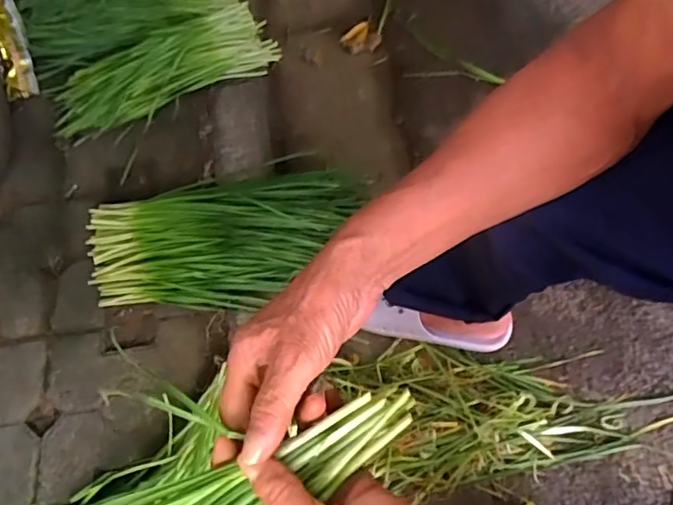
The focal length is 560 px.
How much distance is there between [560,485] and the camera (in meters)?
0.776

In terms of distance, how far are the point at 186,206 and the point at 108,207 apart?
0.127 m

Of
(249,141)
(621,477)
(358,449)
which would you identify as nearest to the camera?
(358,449)

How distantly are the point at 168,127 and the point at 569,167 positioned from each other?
2.531 feet

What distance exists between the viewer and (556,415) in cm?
80.6

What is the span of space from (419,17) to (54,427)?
0.990 m

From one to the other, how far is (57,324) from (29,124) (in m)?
0.388

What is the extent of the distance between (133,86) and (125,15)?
0.643ft

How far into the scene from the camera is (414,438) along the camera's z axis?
78.4 cm

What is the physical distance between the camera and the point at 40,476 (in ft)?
2.532

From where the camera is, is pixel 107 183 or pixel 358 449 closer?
pixel 358 449

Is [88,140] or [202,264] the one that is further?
[88,140]

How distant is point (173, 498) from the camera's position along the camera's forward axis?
0.333 m

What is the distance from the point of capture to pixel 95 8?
107.3cm

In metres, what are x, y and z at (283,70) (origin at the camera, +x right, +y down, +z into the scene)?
(-0.108, -0.374, 1.153)

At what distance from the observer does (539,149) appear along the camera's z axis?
14.46 inches

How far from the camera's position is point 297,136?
1099mm

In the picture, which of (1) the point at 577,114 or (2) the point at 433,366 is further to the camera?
(2) the point at 433,366

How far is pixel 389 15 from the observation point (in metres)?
1.162

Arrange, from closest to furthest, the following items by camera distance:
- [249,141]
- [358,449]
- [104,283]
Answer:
[358,449] → [104,283] → [249,141]

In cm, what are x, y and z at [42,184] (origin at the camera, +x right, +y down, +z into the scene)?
(-52.4, -12.1, 100.0)

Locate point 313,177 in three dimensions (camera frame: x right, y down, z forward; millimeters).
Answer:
(-38, -122, 915)

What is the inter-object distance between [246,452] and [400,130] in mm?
815
